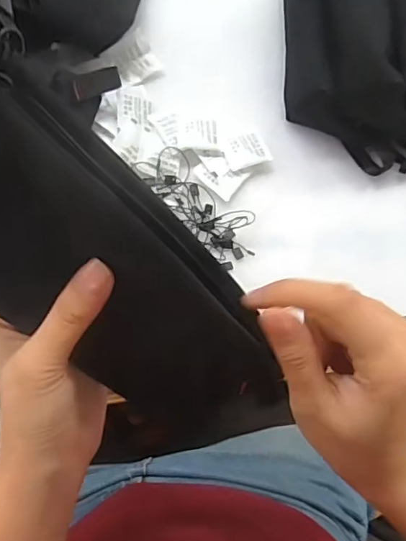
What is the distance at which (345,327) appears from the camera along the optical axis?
215mm

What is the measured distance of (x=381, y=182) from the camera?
492 millimetres

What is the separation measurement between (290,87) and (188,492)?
35.9cm

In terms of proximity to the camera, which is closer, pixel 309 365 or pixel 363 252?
pixel 309 365

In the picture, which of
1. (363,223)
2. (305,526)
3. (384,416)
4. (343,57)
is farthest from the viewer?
(363,223)

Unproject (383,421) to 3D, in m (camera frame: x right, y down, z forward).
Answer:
(0.081, 0.068, 0.220)

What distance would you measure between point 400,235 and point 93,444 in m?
0.347

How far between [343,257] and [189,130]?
175mm

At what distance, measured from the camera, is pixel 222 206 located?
0.454 metres

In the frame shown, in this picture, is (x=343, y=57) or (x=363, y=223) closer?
(x=343, y=57)

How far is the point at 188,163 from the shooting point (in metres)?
0.461

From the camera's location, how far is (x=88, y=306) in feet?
0.726

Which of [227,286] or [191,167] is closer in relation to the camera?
[227,286]

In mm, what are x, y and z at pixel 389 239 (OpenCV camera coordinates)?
(172, -26, 481)

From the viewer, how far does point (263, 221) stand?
45.6 cm

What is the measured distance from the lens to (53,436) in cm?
23.6

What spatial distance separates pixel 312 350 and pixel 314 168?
0.288m

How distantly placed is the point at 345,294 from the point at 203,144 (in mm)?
278

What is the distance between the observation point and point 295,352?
8.81 inches

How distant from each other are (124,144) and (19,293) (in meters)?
0.240

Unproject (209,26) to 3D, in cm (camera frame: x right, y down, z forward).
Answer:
(0.5, -21.8, 50.2)

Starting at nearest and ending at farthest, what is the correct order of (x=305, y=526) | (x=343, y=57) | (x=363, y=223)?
(x=305, y=526) < (x=343, y=57) < (x=363, y=223)

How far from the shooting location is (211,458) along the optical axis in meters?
0.451
